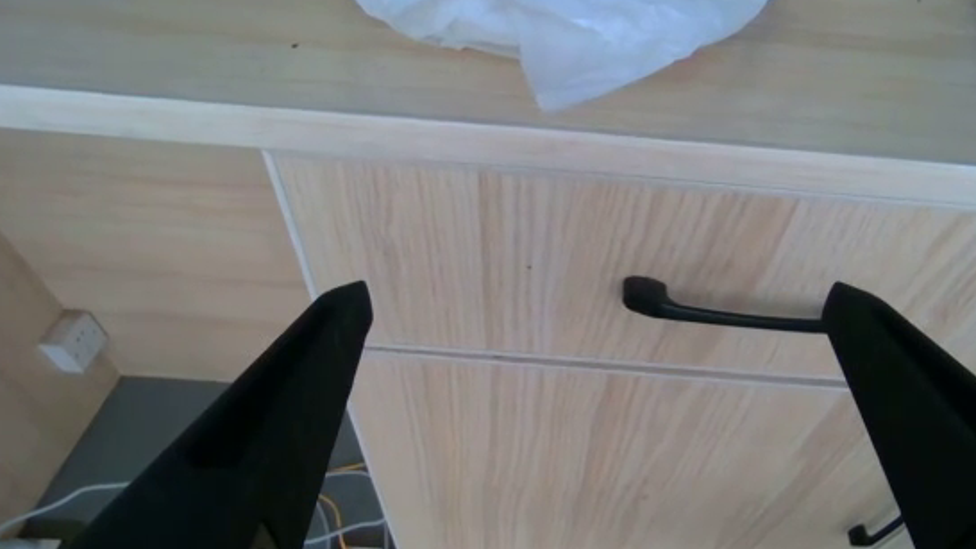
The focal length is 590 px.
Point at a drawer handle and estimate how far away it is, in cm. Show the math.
Position in the image: (649, 301)
Edges: (622, 290), (788, 332)
Size in the image = √((788 − 622)² + (332 − 290)²) = 171 px
Physical size ≈ 9.0 cm
Distance from the camera = focal length × physical size / size in the image = 590 × 9.0 / 171 = 31.1 cm
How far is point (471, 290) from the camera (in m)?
0.312
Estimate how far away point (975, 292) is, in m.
0.311
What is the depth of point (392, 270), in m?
0.304
